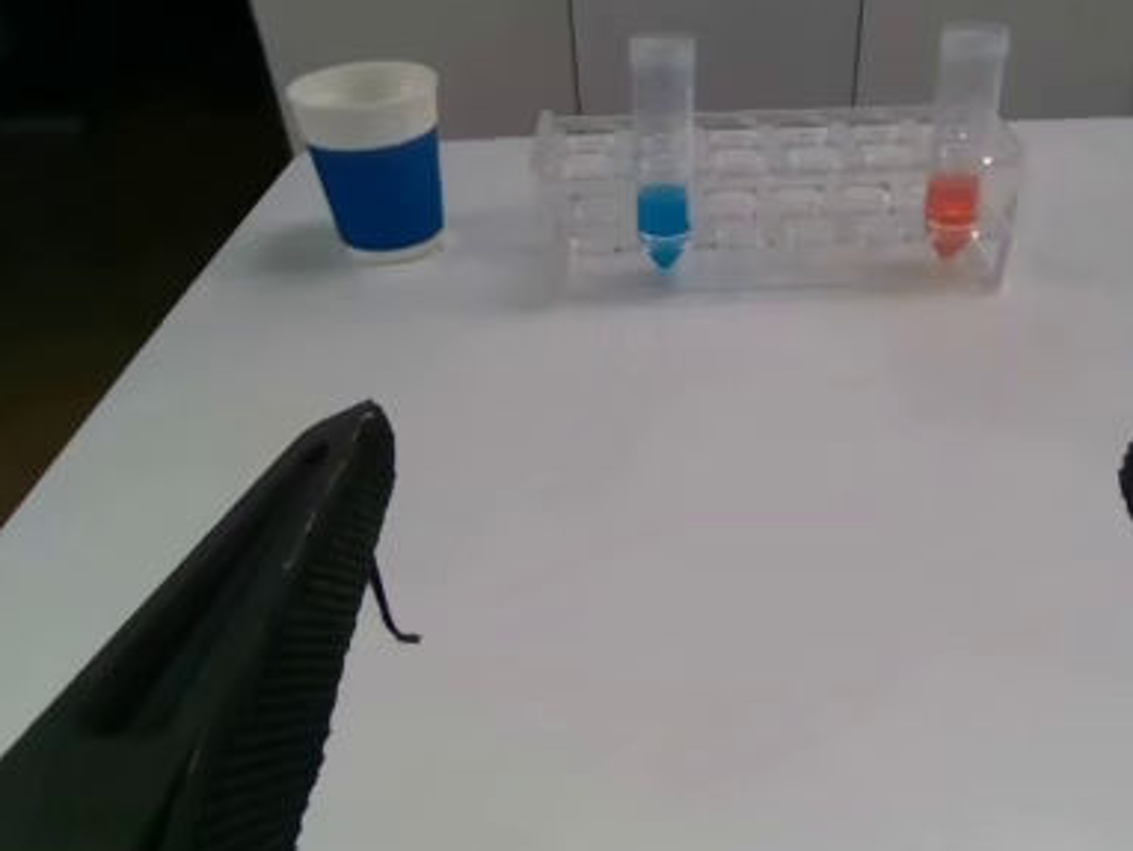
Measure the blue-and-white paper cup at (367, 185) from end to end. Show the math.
True span ≈ 10.8 cm
Edges: (362, 63), (370, 258)
Apparent span = √((370 - 362)² + (258 - 63)²) = 195 px
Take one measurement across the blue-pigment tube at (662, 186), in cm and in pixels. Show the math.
True span ≈ 10.9 cm
Edges: (662, 37), (662, 268)
Apparent span = 268 - 37 = 231 px
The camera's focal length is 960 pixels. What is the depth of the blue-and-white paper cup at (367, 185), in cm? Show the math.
Distance from the camera = focal length · true span / apparent span = 960 · 10.8 / 195 = 53.2 cm
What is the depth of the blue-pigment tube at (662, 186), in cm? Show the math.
Distance from the camera = focal length · true span / apparent span = 960 · 10.9 / 231 = 45.3 cm
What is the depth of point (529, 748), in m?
0.29
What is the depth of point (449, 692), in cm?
30.7
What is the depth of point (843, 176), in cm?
47.0
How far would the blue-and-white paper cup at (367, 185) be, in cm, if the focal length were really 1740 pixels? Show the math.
Distance from the camera = focal length · true span / apparent span = 1740 · 10.8 / 195 = 96.4 cm
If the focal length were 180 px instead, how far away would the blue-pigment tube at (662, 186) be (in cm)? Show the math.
Distance from the camera = focal length · true span / apparent span = 180 · 10.9 / 231 = 8.5 cm
